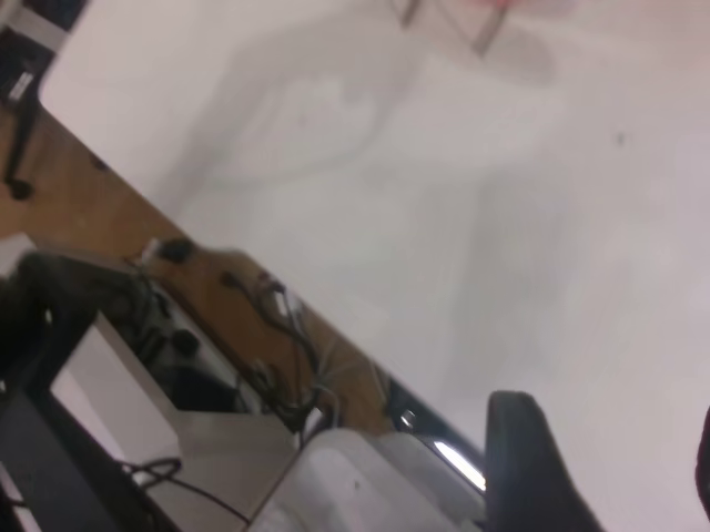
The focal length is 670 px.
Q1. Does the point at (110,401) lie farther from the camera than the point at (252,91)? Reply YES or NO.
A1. YES.

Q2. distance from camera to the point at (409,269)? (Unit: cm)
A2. Around 54.3 cm.

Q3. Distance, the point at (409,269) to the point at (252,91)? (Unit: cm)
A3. Around 27.1 cm.

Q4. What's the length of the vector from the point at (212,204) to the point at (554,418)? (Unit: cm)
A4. Around 38.7 cm.

